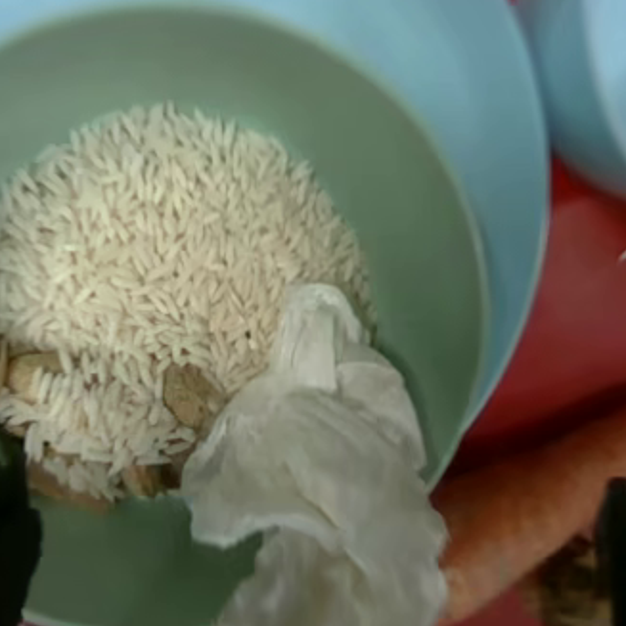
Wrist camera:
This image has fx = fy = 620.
| fingertip plane to the orange carrot at column 517, row 506 | 2 inches |
| gripper lateral delta to the orange carrot at column 517, row 506 | 2 inches to the right |
